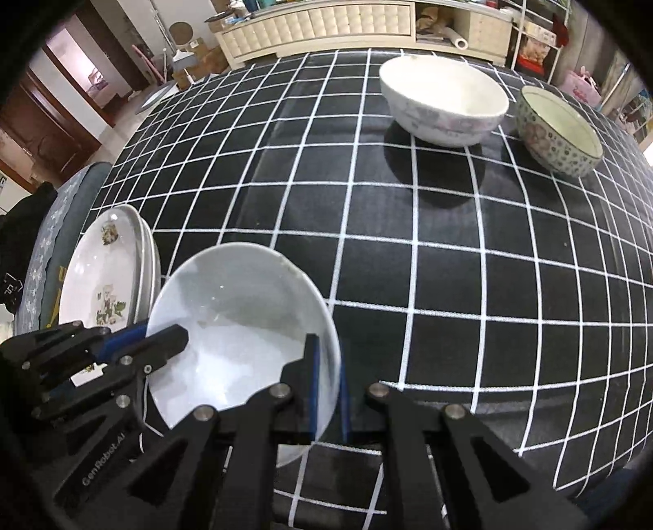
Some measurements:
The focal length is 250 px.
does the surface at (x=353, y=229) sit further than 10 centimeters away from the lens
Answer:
yes
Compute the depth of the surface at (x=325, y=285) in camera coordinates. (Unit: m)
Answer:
about 0.163 meters
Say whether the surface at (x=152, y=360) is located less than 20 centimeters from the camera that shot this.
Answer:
yes
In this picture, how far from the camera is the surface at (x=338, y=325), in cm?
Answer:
about 15.4 centimeters
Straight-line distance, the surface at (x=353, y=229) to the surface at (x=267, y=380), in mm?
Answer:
about 116 millimeters
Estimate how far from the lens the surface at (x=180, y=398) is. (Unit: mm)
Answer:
about 119 millimeters
